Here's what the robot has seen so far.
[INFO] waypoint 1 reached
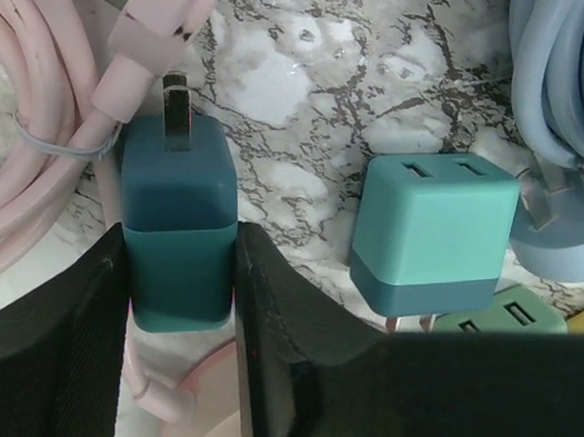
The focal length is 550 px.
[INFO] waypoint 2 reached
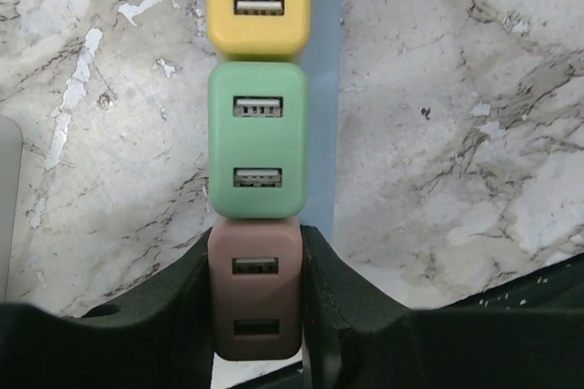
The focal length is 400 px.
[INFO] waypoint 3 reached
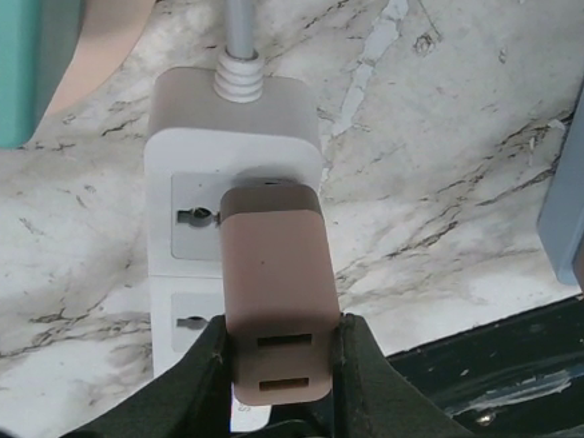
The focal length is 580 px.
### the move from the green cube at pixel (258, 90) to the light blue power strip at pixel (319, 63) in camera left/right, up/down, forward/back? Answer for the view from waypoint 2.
Right by 1.9 cm, up by 2.0 cm and forward by 4.2 cm

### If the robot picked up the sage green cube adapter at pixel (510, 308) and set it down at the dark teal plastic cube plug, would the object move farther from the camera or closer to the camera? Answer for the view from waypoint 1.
Closer

